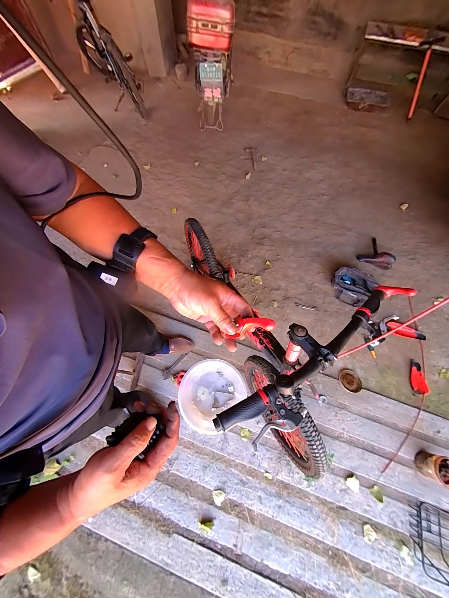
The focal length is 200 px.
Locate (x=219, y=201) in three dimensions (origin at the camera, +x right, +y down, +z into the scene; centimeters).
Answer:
(-4.1, -86.2, 180.4)

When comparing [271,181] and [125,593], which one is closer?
[125,593]

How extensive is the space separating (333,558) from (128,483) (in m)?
1.26

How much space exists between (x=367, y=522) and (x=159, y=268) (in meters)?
1.45

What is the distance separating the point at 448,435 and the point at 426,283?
36.43 inches

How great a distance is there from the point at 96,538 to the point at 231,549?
595mm

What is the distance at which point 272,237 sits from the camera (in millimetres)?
1633

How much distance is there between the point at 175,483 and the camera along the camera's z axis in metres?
0.97

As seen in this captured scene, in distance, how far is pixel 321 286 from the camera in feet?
4.72

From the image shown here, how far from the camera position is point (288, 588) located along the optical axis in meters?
0.88

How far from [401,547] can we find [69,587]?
56.18 inches

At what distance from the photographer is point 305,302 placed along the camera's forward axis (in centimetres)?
140.0

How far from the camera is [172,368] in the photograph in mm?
1191

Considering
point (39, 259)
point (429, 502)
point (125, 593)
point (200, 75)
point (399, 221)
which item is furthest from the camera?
point (200, 75)

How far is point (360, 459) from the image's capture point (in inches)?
40.33

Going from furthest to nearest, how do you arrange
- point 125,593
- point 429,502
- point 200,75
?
point 200,75 > point 429,502 > point 125,593

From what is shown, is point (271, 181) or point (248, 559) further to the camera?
point (271, 181)

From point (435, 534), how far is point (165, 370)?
1.46 meters

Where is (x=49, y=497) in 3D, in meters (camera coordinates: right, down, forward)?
(-0.195, 0.221, 0.226)

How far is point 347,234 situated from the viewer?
1.60m

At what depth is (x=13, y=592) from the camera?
2.744 feet

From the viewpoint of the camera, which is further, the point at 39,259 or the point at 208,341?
the point at 208,341

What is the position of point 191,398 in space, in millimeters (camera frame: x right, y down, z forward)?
(-184, 547, 1116)
